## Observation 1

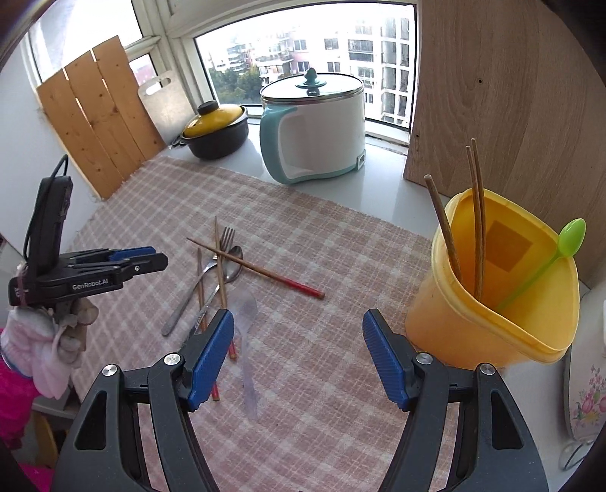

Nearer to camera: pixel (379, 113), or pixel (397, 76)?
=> pixel (397, 76)
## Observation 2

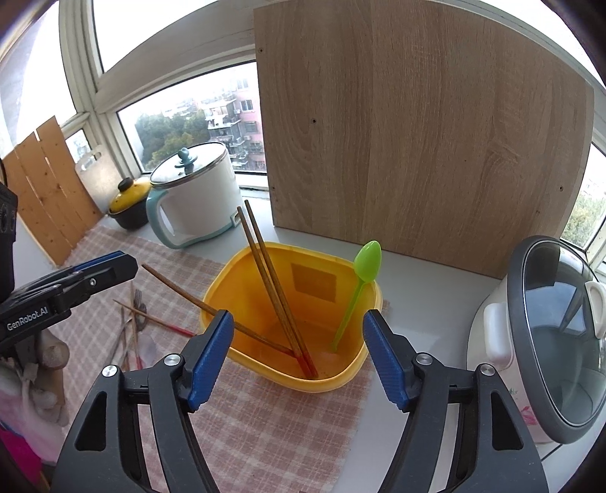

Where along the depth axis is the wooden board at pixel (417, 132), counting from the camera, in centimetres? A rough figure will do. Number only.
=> 25
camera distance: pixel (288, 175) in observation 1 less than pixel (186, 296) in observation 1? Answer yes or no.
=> No
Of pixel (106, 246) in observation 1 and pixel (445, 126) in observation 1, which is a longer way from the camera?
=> pixel (106, 246) in observation 1
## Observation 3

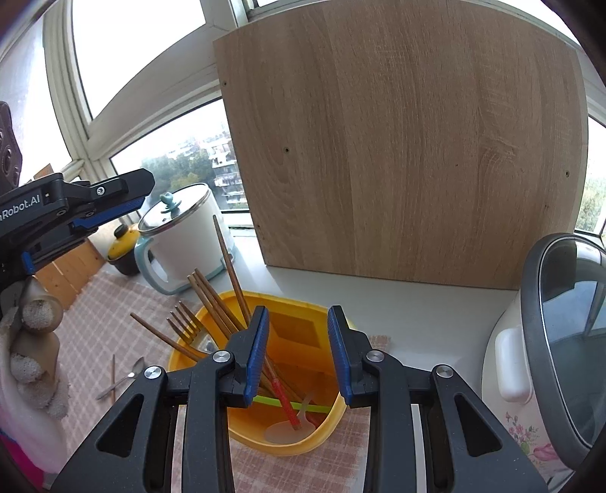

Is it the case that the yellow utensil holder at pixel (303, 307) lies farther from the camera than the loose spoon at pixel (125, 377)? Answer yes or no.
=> No
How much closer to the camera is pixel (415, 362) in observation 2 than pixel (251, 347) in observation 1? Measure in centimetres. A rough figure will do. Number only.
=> 17
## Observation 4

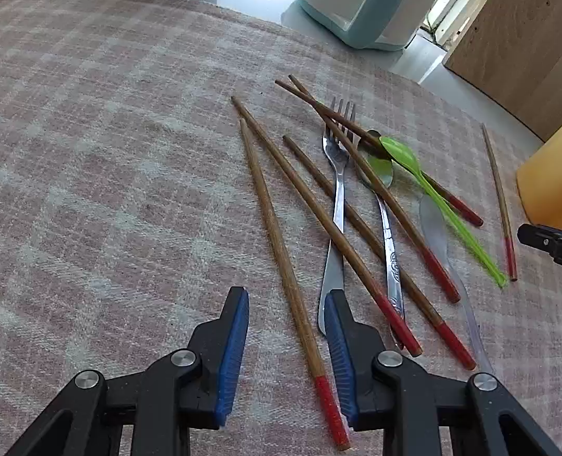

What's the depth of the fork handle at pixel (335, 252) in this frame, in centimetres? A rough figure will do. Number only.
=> 20
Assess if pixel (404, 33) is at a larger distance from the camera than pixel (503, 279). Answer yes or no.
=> Yes
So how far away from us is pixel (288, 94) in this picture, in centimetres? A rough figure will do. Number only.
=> 25
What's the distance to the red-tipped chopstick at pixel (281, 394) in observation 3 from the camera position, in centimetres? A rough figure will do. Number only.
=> 18
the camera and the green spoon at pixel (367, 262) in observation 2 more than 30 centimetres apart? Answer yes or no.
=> No
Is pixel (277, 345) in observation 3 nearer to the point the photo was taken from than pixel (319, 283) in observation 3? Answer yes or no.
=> Yes
